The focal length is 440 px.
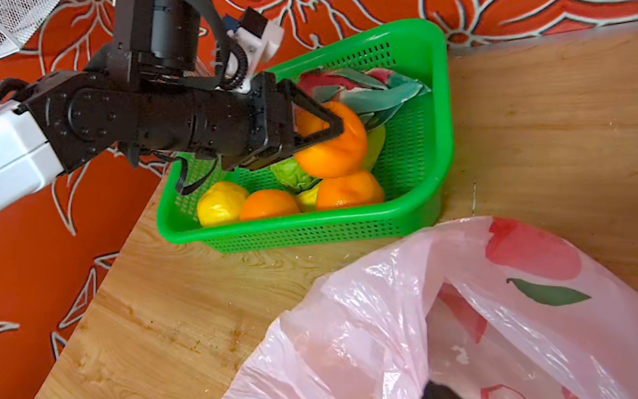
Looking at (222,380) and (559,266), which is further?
(222,380)

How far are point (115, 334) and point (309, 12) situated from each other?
0.553 meters

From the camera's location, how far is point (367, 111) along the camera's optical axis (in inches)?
20.66

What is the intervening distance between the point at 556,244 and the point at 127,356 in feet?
1.754

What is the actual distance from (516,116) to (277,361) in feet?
1.244

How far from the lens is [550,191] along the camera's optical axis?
0.480 metres

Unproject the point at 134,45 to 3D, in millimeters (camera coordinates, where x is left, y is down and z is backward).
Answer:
(146, -115, -317)

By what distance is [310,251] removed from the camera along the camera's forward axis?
0.559 meters

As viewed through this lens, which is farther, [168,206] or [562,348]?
[168,206]

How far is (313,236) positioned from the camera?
0.520 metres

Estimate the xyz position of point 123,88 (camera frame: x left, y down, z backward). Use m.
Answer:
(0.153, -0.082, -0.313)

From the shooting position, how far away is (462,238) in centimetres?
28.4

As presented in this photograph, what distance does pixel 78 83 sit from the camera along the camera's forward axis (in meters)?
0.284

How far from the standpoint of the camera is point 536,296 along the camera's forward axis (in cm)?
25.6

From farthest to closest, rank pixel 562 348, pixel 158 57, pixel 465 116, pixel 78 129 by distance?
pixel 465 116 > pixel 158 57 > pixel 78 129 > pixel 562 348

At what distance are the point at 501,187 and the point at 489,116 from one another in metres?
0.095

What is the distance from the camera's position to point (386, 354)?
0.272 m

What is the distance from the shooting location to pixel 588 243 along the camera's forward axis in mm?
442

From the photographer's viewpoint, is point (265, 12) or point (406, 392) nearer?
point (406, 392)

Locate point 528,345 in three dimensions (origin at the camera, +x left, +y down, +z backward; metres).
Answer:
(-0.095, 0.064, -0.250)

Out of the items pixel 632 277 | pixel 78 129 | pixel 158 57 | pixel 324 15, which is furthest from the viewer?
pixel 324 15

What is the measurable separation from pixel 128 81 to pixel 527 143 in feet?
1.342

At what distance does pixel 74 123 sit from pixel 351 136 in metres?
0.280
